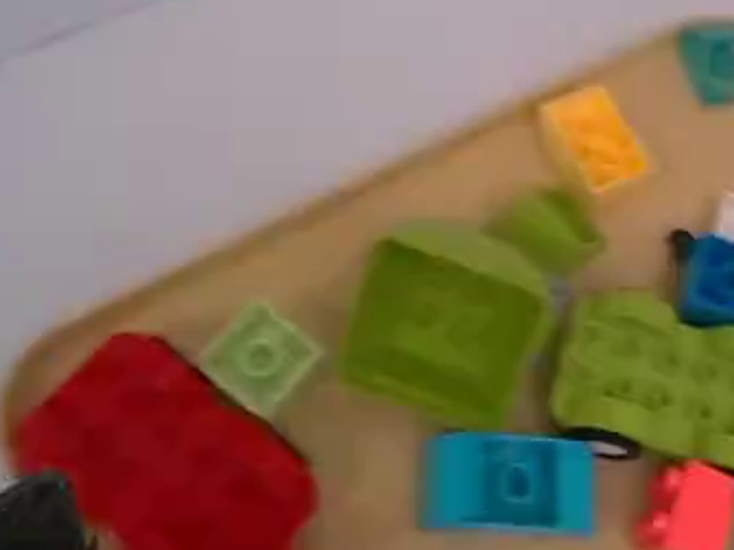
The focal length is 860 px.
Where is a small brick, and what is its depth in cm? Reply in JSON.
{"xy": [597, 140], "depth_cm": 36.8}
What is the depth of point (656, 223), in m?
0.380
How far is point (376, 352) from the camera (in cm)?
30.6
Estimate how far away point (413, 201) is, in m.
0.366
